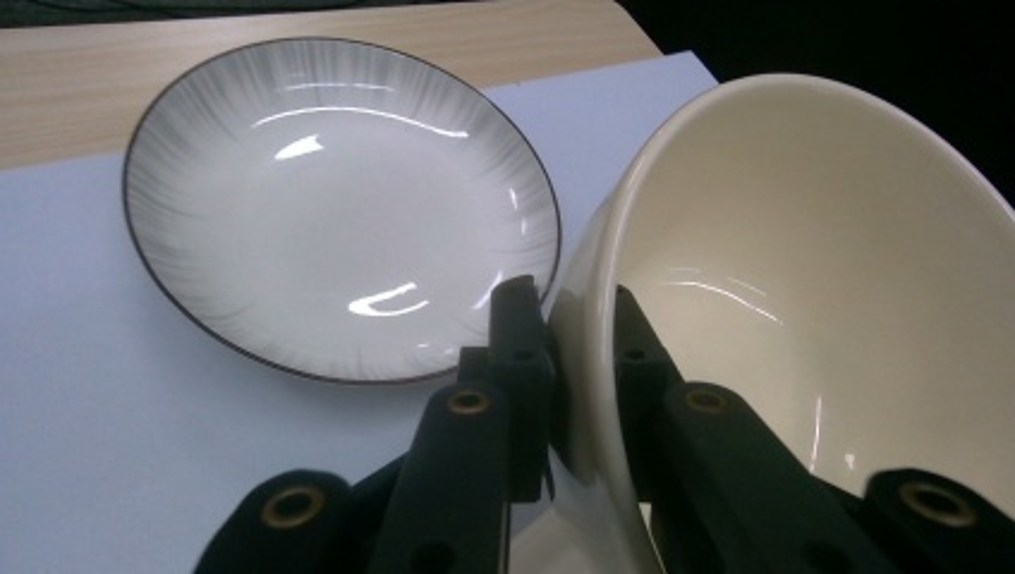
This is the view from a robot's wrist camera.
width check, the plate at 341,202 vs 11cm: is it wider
Yes

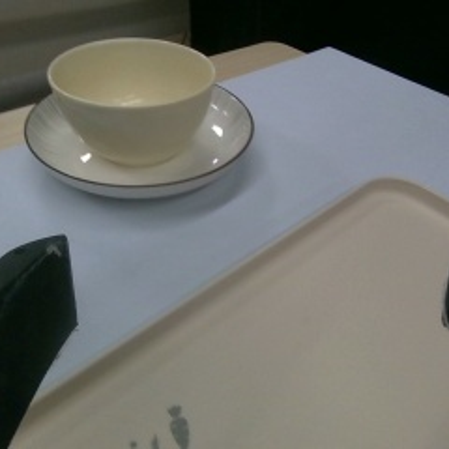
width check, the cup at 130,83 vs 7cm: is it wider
Yes

